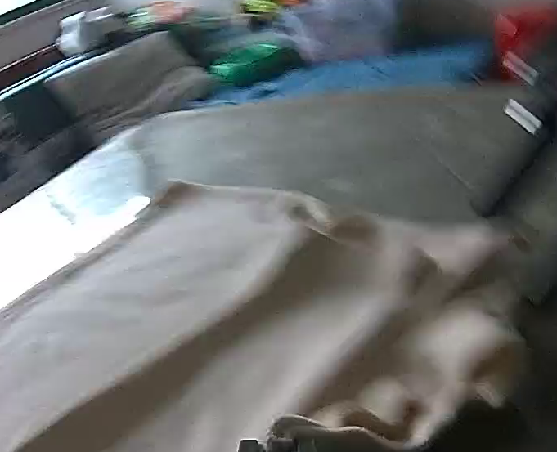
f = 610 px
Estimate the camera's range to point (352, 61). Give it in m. 2.20 meters.
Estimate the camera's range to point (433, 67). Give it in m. 1.84 meters.
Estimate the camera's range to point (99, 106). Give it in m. 2.33 meters.
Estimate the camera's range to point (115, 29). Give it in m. 2.55 meters.
